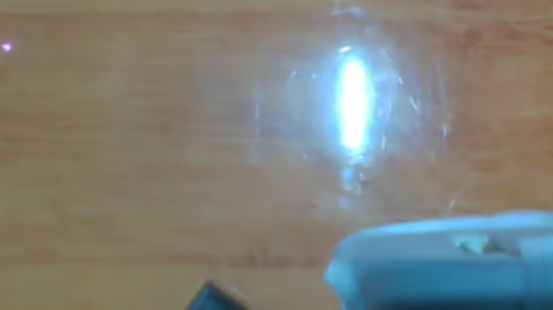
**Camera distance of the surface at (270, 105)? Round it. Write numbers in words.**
Thirty-one centimetres

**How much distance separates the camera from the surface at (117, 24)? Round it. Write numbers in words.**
Thirty-two centimetres

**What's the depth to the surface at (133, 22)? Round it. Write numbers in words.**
Thirty-two centimetres

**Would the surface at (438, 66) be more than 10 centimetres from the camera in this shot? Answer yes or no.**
Yes

